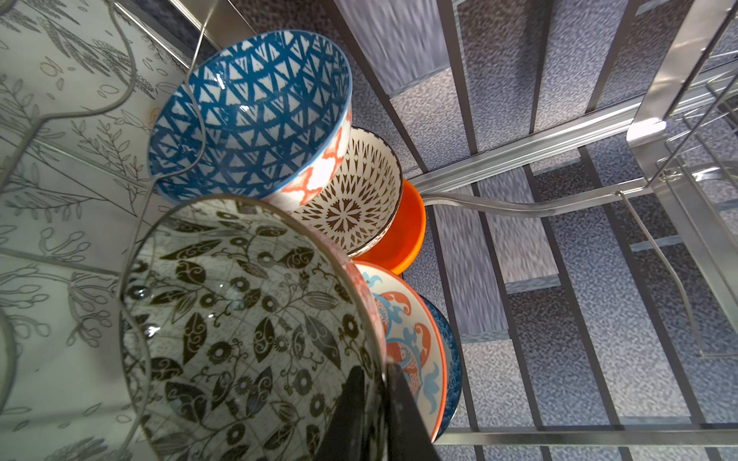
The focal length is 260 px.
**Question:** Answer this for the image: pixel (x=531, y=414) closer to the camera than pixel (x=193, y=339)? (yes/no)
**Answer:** No

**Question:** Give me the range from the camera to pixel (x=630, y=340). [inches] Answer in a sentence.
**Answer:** It's roughly 14.2 in from the lens.

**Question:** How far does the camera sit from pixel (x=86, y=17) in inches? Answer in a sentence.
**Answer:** The depth is 6.1 in.

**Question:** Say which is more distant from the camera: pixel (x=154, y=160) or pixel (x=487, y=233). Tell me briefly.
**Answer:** Pixel (x=487, y=233).

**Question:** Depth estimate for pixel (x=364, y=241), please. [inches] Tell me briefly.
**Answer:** 8.7 in from the camera.

